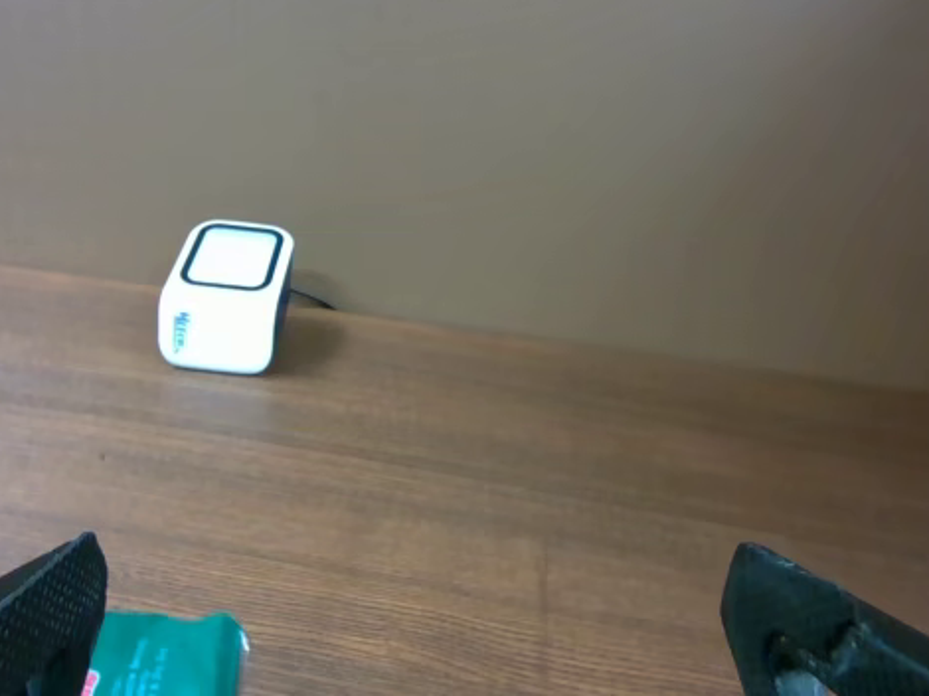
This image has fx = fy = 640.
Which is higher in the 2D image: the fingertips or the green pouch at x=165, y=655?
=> the fingertips
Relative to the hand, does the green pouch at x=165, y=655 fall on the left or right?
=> left
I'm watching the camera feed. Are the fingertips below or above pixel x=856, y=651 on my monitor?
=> above
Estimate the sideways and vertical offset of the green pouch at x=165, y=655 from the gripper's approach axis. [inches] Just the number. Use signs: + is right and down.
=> [-4.2, 6.5]
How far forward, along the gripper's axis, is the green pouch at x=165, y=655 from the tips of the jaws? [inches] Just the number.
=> 4.7
